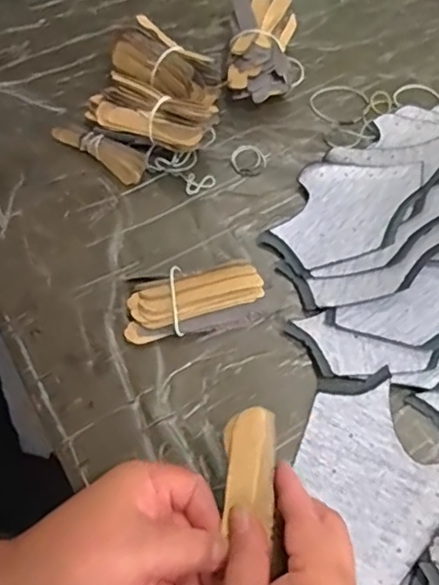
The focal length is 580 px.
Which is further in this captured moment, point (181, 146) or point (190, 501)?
point (181, 146)

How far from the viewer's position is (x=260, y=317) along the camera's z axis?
0.452 metres

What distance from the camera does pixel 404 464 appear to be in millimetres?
394

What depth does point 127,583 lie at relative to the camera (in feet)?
1.013

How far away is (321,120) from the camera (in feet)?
1.821

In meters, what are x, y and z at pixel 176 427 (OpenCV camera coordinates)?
(-0.029, 0.092, 0.416)

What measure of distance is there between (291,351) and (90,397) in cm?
15.0

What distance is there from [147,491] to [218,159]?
30.7 centimetres

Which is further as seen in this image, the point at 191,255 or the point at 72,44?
the point at 72,44

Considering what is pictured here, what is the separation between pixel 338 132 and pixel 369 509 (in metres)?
0.333

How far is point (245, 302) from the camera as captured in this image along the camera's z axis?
0.444 metres

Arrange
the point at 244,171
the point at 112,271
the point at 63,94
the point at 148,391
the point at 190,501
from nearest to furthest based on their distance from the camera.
the point at 190,501, the point at 148,391, the point at 112,271, the point at 244,171, the point at 63,94

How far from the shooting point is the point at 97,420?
41.9cm

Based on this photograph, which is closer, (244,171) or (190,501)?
(190,501)

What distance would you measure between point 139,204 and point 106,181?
3.9cm

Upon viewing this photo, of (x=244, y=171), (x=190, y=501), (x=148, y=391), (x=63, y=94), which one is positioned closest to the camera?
(x=190, y=501)

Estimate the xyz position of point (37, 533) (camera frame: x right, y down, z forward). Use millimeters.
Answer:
(-94, 124, 320)

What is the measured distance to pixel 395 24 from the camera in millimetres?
615

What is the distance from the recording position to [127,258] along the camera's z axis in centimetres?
48.2

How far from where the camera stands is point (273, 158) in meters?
0.527

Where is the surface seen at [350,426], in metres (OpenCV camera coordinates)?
(0.091, 0.091, 0.410)

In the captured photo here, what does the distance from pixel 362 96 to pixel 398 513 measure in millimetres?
382

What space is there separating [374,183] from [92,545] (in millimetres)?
344
